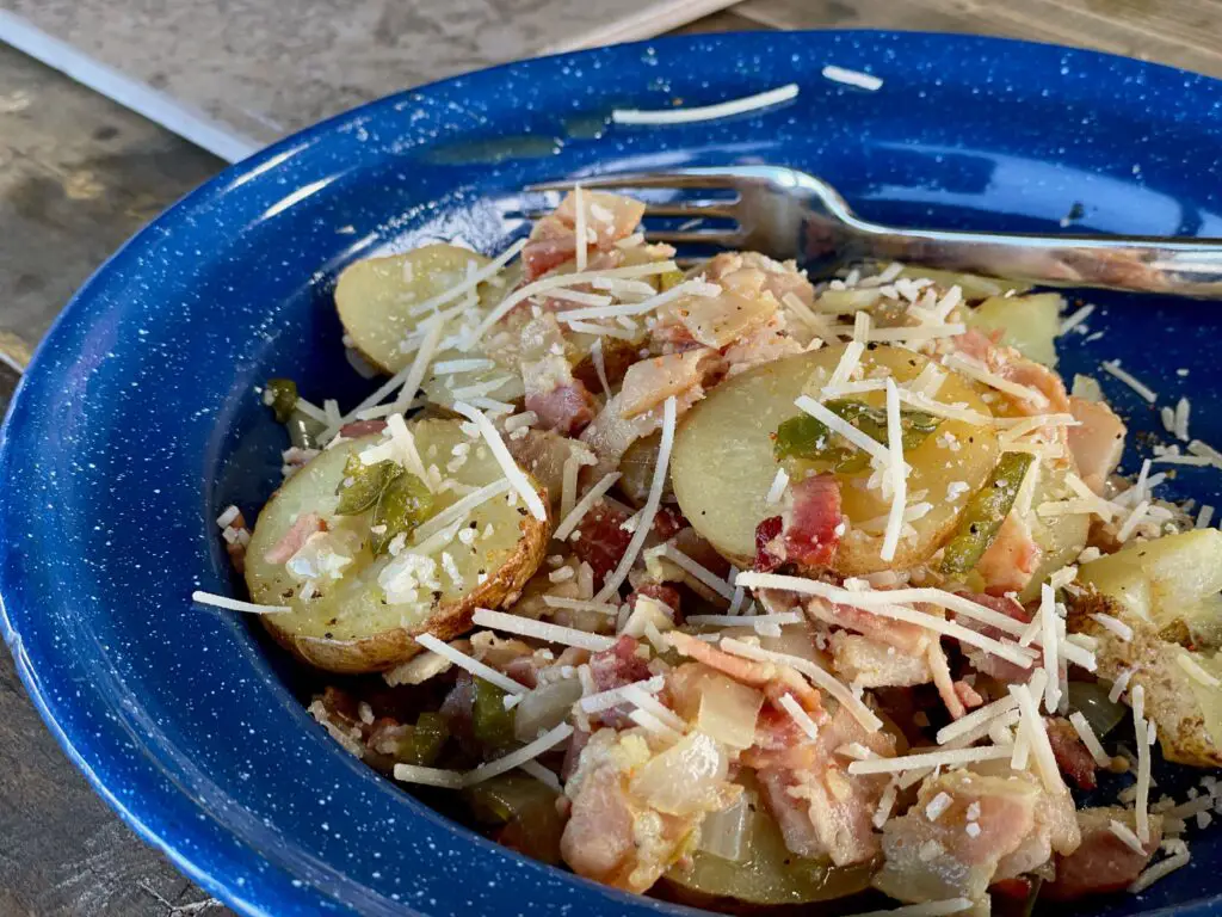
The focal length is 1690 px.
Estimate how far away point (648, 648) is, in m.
0.26
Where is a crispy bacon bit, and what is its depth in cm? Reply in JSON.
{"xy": [826, 794], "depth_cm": 24.9}
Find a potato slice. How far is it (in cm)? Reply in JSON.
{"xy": [750, 465], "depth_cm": 27.3}
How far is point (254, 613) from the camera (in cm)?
27.3
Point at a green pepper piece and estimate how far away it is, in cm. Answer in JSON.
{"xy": [859, 417], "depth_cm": 26.5}
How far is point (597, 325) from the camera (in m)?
0.30
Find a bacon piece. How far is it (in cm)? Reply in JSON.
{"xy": [950, 841], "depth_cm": 24.5}
